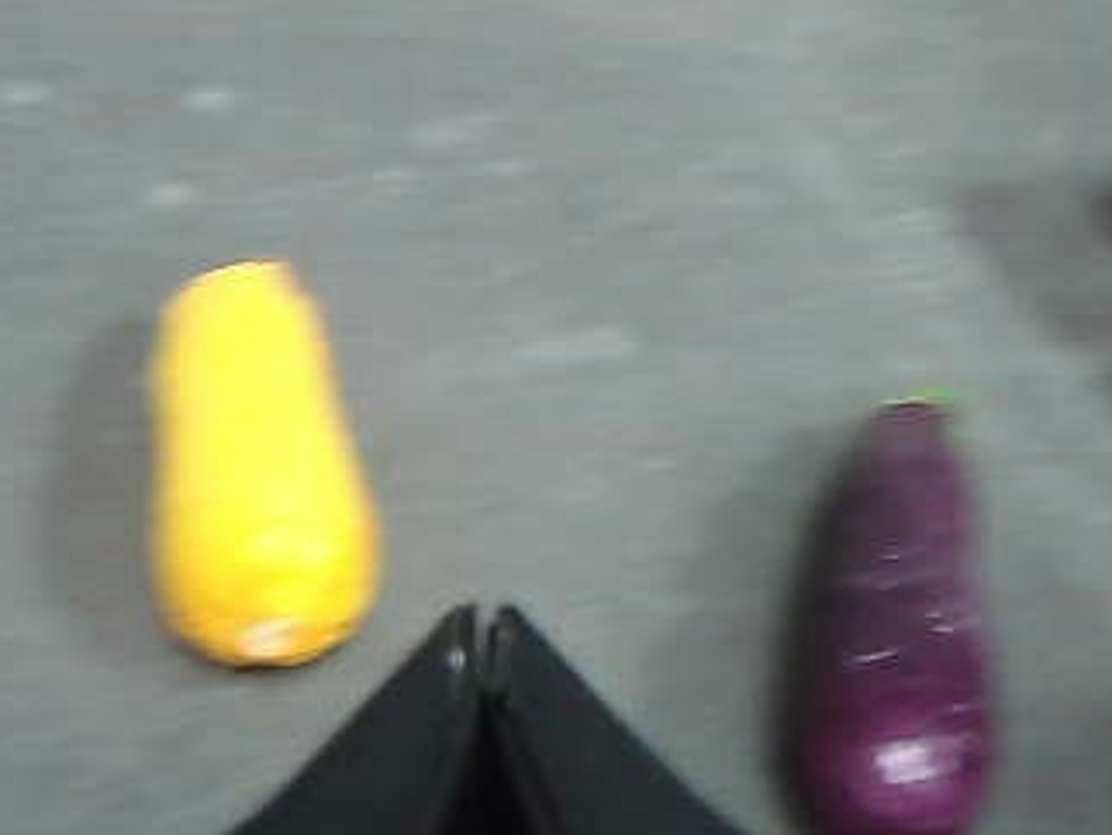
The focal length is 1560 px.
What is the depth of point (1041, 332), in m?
0.497
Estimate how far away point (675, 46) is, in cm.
66.1
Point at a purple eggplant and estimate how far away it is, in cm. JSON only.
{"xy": [889, 705], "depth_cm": 30.1}
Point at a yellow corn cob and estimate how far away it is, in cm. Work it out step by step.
Location: (267, 529)
Opposite edges: (158, 466), (358, 462)
Size in the image = √((358 - 158)² + (466 - 462)²) = 200 px
Physical size ≈ 4.4 cm
Distance = focal length · physical size / size in the image = 1560 · 4.4 / 200 = 34.3 cm
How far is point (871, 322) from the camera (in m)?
0.490
